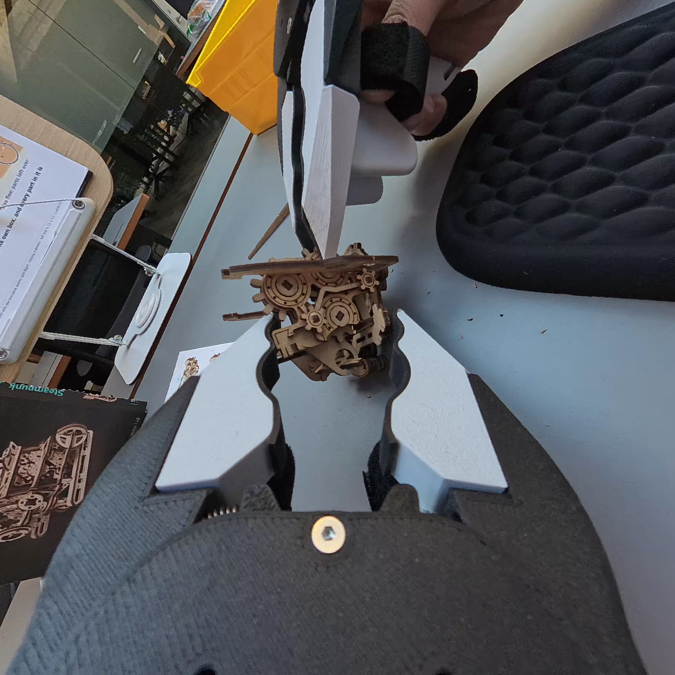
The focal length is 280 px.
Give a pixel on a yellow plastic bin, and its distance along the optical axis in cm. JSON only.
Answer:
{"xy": [237, 69], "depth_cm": 33.4}

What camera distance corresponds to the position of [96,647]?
1.53 inches

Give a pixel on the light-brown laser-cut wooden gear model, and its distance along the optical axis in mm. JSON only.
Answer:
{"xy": [325, 314], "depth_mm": 127}

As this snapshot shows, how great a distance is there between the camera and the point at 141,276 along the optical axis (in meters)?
1.222

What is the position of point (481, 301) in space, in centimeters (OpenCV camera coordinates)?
(7.3, -1.8, 14.4)

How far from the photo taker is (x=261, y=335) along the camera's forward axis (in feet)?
0.365

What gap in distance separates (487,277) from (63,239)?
44.4cm

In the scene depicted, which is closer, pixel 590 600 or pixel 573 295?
pixel 590 600

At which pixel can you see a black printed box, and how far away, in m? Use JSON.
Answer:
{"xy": [47, 467], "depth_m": 0.299}

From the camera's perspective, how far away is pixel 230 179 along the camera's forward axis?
45.9 centimetres

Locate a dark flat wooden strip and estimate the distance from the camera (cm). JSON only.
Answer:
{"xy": [310, 265], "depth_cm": 12.2}

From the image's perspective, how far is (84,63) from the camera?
10.441ft

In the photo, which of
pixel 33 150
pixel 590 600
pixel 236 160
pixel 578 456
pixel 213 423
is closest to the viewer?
pixel 590 600

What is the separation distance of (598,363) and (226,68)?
46.6 centimetres

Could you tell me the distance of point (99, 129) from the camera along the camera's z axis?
3411mm

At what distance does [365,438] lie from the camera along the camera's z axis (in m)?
0.159

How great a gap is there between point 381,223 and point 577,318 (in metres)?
0.136

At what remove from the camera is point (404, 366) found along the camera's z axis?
0.320 ft

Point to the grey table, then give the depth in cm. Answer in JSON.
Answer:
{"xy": [511, 383], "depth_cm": 12.4}

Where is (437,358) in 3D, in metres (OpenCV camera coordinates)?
(0.035, 0.007, 0.098)

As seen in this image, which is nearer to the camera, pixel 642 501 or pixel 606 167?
pixel 642 501

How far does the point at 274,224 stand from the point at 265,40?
18.4cm
